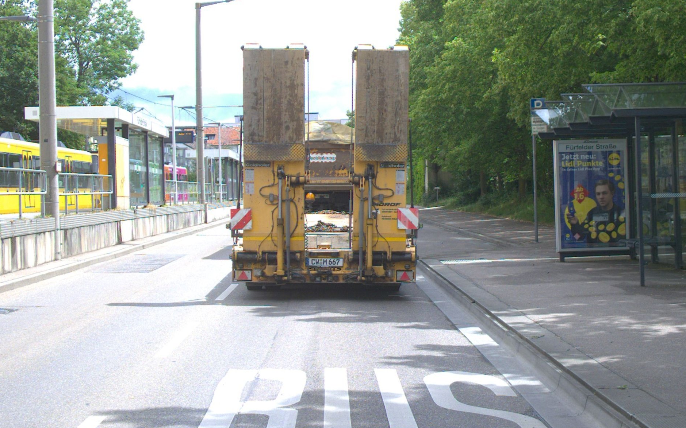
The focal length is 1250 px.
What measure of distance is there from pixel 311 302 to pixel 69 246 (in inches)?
360

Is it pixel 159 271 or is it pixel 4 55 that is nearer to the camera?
pixel 159 271

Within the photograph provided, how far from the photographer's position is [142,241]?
110 ft

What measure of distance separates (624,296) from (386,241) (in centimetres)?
319

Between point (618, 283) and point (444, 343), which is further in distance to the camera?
point (618, 283)

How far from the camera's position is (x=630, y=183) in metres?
22.3

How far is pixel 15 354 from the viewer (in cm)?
1166

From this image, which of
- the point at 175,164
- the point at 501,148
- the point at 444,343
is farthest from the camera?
the point at 501,148

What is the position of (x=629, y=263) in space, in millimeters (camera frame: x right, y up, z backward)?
(4967, -845, -21684)

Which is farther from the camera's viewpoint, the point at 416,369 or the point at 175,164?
the point at 175,164

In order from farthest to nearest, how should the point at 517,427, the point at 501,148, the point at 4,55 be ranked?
the point at 4,55 → the point at 501,148 → the point at 517,427

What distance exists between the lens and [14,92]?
62.2 meters

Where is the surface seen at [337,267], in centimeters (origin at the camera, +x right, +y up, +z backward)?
(-8, -71, -1687)

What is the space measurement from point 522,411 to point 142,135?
27.4m

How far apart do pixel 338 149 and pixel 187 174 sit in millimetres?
18466

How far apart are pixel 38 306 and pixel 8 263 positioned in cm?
426

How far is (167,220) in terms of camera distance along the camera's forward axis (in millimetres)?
38560

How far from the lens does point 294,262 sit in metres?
16.6

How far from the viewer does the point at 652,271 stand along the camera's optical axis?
64.1ft

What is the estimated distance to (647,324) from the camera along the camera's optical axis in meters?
12.4

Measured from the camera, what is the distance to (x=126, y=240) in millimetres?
31300

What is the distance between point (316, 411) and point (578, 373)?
2.15 meters

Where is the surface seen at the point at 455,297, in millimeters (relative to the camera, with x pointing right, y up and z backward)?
(1576, -1165, -17571)
